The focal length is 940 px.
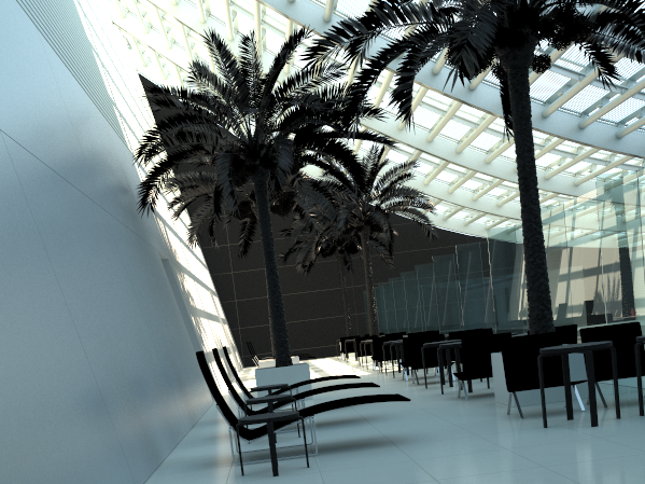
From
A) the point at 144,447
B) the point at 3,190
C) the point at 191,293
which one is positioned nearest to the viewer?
the point at 3,190

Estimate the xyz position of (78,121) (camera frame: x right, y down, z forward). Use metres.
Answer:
(-3.52, -1.68, 14.18)

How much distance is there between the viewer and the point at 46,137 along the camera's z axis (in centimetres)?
1070

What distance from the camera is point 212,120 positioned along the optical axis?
56.3ft

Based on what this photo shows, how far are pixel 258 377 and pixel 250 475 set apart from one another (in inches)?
345

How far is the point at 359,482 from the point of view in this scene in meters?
7.16

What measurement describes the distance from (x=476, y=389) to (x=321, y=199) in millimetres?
9350

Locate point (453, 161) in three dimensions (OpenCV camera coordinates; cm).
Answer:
(403, -237, 3031)

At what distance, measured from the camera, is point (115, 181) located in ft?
53.5

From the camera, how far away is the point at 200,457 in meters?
10.0

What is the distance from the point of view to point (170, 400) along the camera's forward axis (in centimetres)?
1261

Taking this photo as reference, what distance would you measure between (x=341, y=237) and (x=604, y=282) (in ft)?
91.3

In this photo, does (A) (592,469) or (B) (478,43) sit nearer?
(A) (592,469)

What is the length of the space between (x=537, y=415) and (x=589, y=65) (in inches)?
503

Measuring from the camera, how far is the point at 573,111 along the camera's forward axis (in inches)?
963

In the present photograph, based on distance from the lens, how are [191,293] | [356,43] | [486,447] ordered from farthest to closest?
[191,293], [356,43], [486,447]

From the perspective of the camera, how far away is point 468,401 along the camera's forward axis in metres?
12.9

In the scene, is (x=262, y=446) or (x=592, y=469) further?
(x=262, y=446)

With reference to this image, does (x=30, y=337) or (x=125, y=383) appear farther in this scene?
(x=125, y=383)

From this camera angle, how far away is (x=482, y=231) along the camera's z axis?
42515mm

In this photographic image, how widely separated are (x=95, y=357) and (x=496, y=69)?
6985 mm

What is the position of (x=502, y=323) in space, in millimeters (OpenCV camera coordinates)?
(3271, 1480, 17256)

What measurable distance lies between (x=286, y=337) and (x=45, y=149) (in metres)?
8.09
